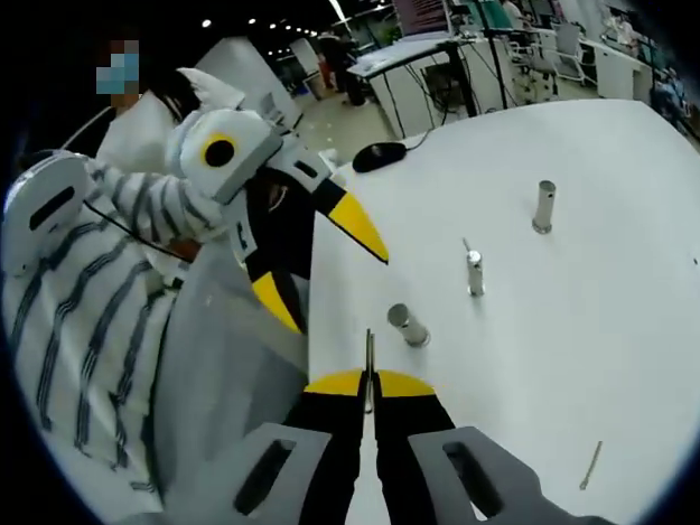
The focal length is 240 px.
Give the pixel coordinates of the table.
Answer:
(622,329)

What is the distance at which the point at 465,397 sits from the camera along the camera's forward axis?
16.8 centimetres

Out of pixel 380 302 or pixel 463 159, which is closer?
pixel 380 302

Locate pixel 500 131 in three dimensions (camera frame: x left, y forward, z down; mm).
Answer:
(-278, 332, -251)

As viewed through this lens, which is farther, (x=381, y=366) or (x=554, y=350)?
(x=381, y=366)

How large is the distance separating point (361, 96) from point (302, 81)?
7.057 ft

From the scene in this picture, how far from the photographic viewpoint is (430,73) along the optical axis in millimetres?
1623

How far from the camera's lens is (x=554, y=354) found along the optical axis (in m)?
0.142

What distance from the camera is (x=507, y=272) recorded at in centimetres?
21.0

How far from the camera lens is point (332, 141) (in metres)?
2.720

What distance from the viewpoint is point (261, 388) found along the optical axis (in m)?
0.245

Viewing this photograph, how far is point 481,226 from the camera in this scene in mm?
255

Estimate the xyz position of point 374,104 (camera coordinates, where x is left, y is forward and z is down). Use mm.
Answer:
(-327, 2936, -2333)

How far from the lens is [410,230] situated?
1.005 ft

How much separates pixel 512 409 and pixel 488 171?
12.36 inches

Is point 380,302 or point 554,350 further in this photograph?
point 380,302

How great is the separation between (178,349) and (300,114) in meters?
5.366

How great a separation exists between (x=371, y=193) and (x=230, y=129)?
29.0 cm
